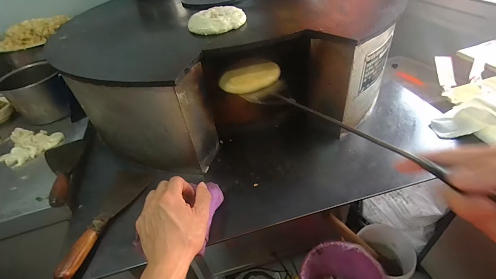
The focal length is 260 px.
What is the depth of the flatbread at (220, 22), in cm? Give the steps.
Endpoints: (188, 29), (244, 12)
Physical span ≈ 10.5 cm
Span in the image = √((244 - 188)² + (29 - 12)²) = 59 px
Distance = focal length × physical span / span in the image = 260 × 10.5 / 59 = 46.3 cm
